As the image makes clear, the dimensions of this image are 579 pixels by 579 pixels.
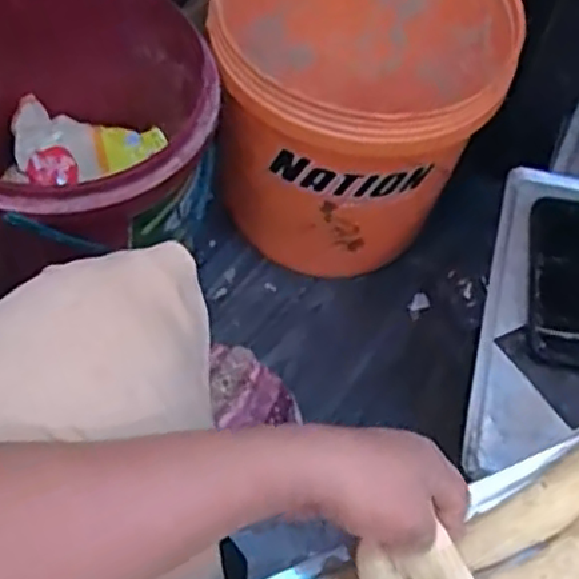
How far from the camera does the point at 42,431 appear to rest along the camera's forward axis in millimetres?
409

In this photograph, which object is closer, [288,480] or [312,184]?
[288,480]

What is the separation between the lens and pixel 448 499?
0.473m

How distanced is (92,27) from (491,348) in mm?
521

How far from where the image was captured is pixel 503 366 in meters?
0.717

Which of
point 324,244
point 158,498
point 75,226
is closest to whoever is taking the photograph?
point 158,498

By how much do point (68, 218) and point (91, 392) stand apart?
30.6cm

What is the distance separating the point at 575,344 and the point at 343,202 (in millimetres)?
262

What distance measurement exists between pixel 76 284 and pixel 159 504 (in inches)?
5.31

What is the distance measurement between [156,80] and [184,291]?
492 millimetres

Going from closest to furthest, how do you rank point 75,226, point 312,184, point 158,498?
point 158,498 < point 75,226 < point 312,184

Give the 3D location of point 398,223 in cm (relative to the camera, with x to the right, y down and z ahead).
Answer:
(12.0, -7.3, 92.0)

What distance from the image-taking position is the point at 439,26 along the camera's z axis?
893 millimetres

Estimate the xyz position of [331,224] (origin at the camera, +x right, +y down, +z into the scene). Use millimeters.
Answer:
(44, -69, 877)

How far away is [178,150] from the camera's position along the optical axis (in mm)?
701

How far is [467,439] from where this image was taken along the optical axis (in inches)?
27.10

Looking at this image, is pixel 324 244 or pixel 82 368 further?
pixel 324 244

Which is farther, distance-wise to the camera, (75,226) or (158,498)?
(75,226)

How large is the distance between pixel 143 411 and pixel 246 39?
62.3cm

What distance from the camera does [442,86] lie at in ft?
2.897

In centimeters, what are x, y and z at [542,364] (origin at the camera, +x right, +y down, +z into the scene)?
(21.4, 6.4, 71.4)

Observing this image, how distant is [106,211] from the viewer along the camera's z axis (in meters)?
0.694

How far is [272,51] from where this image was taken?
3.194ft
